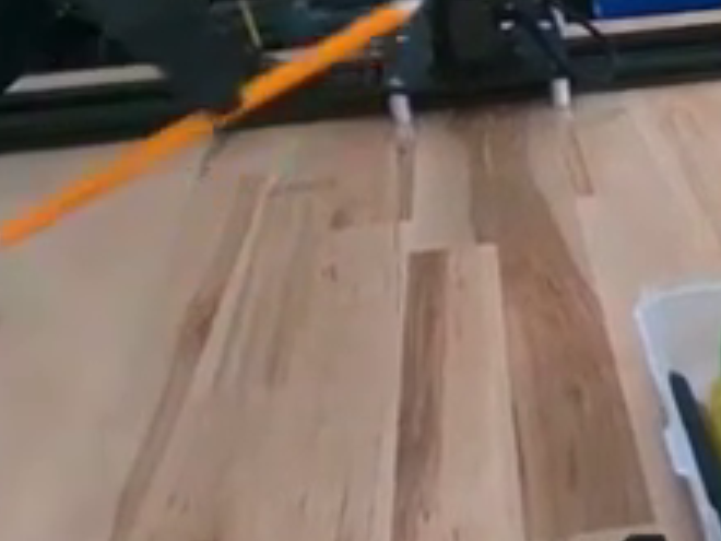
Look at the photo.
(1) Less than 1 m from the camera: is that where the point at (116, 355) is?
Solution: yes
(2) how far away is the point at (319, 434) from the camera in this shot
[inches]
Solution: It's about 16.6 in away.
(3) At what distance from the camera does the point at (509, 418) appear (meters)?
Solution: Its depth is about 0.405 m.
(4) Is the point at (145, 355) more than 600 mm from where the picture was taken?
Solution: no
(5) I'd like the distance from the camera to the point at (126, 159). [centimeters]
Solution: The camera is 74.2 cm from the point at (126, 159).
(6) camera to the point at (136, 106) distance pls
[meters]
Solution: I'd estimate 0.786 m.
